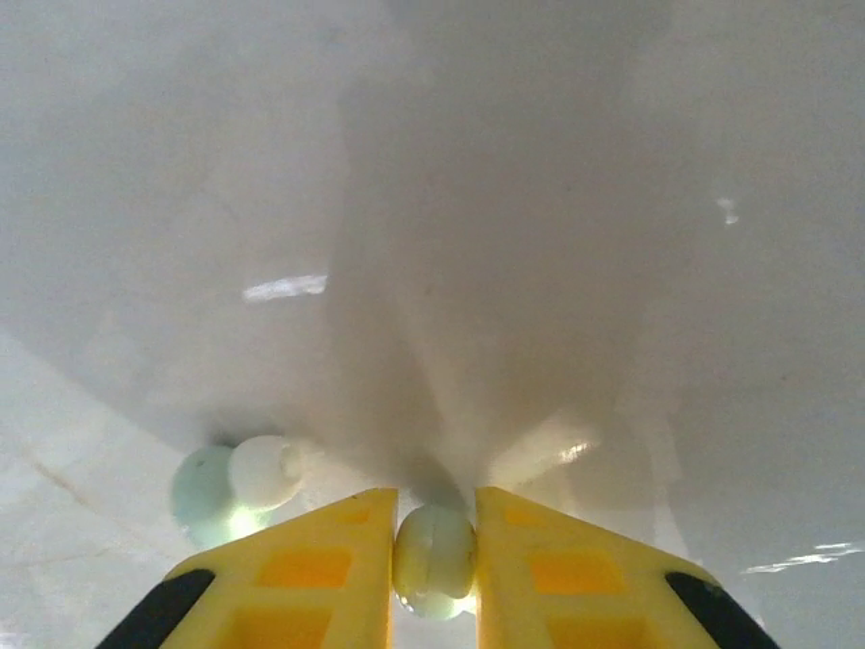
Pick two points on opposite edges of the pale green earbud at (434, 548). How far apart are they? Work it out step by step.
Physical span ~ 1.7 cm
Opposite edges: (430, 616), (438, 506)
Apparent span = sqrt((438 - 430)**2 + (616 - 506)**2) = 110 px
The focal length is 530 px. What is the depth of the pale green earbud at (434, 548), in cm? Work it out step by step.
Depth = focal length * physical span / apparent span = 530 * 1.7 / 110 = 8.2 cm
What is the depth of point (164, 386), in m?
0.09
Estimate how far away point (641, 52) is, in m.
0.05
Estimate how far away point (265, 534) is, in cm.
7.2
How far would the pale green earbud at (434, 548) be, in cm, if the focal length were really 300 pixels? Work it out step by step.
Depth = focal length * physical span / apparent span = 300 * 1.7 / 110 = 4.6 cm
